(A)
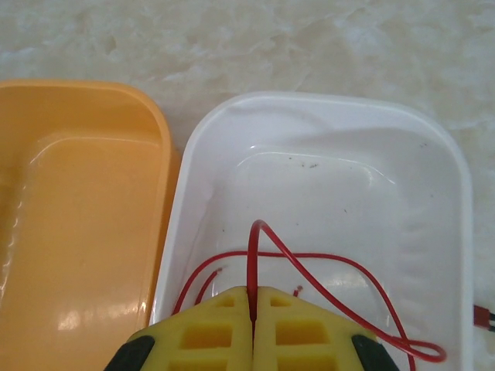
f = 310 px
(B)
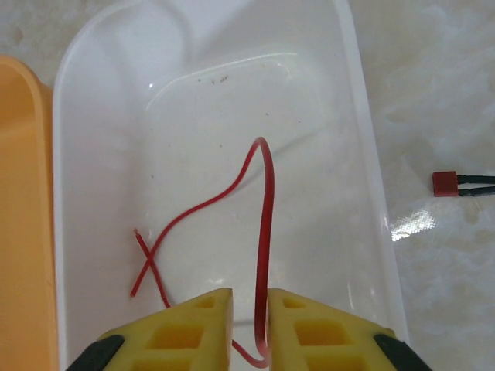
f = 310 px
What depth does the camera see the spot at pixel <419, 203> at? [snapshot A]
8.0 inches
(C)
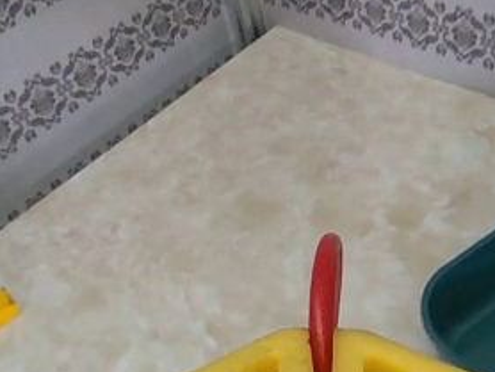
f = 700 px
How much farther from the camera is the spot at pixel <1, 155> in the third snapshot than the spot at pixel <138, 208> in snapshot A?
22.1 inches
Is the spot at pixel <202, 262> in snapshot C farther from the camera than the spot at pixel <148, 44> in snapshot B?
Yes
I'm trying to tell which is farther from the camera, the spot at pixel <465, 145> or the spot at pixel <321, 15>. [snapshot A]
The spot at pixel <321, 15>
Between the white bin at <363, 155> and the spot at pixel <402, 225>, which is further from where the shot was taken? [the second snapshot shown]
The spot at pixel <402, 225>
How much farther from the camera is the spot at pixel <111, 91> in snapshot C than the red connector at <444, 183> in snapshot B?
28.0 inches
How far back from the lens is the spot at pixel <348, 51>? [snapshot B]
5.0 inches
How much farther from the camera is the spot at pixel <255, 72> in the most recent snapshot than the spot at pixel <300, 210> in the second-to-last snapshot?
27.7 inches
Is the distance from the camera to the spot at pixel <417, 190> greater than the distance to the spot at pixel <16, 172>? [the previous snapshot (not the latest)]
No
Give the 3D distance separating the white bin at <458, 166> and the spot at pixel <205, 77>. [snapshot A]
7.9 inches
